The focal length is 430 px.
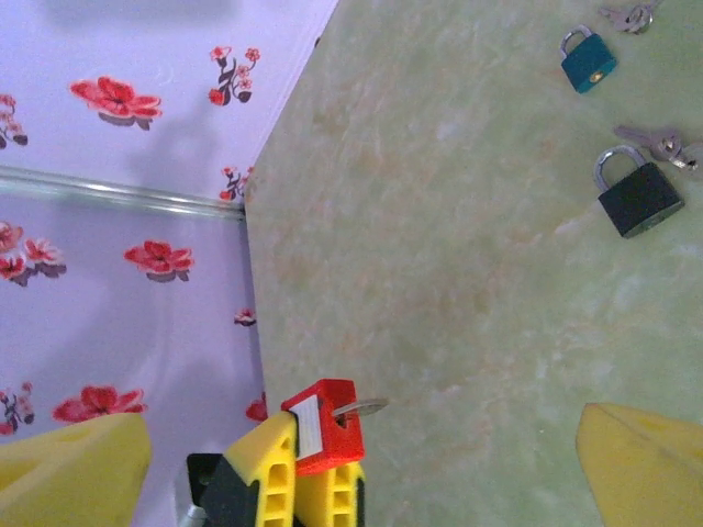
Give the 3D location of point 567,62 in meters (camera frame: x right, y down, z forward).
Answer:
(0.134, -0.128, 0.267)

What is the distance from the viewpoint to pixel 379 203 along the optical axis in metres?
0.45

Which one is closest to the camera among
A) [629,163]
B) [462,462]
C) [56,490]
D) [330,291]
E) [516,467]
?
[56,490]

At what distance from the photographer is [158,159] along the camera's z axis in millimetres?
749

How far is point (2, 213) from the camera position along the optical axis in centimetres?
68.4

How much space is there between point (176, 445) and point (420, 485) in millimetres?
448

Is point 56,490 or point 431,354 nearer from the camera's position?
point 56,490

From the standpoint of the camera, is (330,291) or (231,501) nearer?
(231,501)

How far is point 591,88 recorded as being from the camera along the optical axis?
10.34 inches

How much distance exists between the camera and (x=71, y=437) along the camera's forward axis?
74 mm

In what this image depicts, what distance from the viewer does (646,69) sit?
237 mm

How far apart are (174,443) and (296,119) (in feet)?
1.74

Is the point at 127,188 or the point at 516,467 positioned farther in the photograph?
the point at 127,188

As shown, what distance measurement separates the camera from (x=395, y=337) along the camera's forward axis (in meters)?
0.41

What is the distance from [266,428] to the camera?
22.2cm

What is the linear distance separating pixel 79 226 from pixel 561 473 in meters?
0.79

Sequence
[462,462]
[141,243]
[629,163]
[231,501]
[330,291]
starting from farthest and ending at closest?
[141,243]
[330,291]
[462,462]
[629,163]
[231,501]

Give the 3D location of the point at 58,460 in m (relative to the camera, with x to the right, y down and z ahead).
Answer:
(-0.047, 0.031, 0.067)

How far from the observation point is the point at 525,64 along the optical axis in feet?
1.00

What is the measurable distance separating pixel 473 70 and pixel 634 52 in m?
0.13

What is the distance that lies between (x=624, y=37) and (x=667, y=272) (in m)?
0.14

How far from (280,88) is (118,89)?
9.26 inches

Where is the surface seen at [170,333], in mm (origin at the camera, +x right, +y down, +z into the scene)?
(-314, 118, 729)
